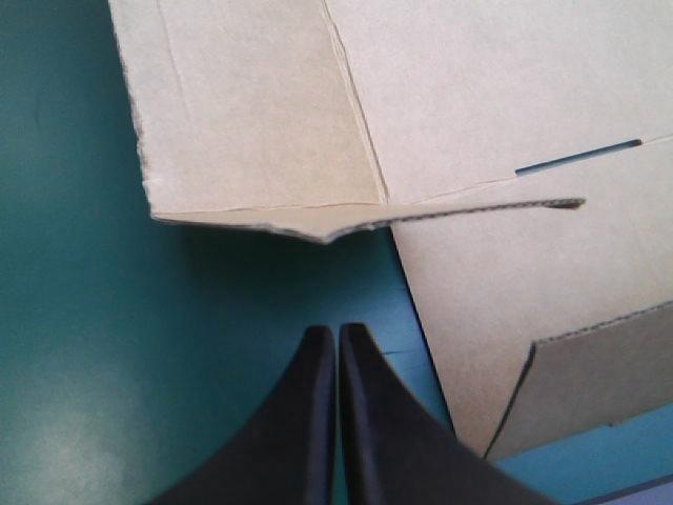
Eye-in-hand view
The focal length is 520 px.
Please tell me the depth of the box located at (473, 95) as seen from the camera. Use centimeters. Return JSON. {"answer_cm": 23.4}
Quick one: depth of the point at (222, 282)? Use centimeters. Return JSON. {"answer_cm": 20.8}
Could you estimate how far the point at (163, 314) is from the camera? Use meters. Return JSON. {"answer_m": 0.204}
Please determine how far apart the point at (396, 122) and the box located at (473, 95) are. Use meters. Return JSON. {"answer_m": 0.038}
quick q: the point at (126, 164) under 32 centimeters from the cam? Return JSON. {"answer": true}
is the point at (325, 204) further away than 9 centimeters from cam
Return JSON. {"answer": true}
